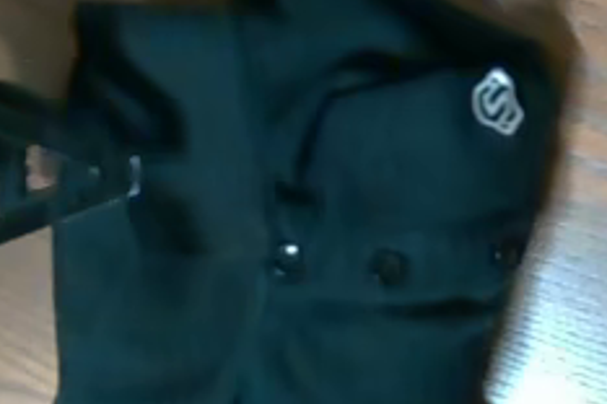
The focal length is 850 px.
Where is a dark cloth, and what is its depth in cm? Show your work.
Pixel: (281, 296)
Edges: (55, 241), (525, 247)
Size in the image = sqrt((525 - 55)^2 + (247 - 241)^2) = 470 px
True size: about 18.5 cm
Distance from the camera = focal length * true size / size in the image = 850 * 18.5 / 470 = 33.5 cm
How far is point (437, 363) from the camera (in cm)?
31.4
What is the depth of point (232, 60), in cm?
30.8
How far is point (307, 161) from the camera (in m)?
0.306
